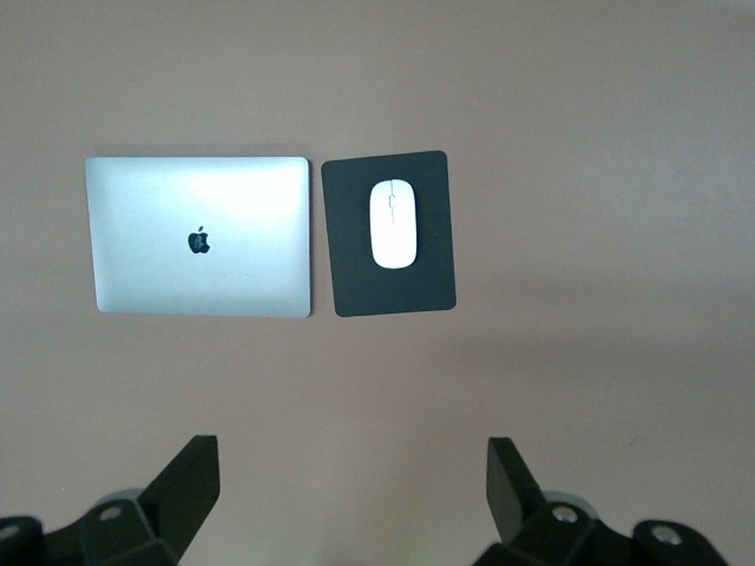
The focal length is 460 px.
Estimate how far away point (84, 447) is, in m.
0.677
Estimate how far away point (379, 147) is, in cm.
59.2
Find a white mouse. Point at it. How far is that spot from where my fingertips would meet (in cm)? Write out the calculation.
Where the fingertips would meet: at (352, 460), depth ≈ 16.4 cm
White mouse: at (392, 197), depth ≈ 59.0 cm
Ahead = object depth - fingertip depth = 59.0 - 16.4 = 42.6 cm
Right of the fingertips ≈ 2.4 cm
Down from the fingertips ≈ -17.9 cm
Total distance = √(ahead² + right² + down²) = √(42.6² + 2.4² + (-17.9)²) = 46.3 cm
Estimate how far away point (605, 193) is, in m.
0.584
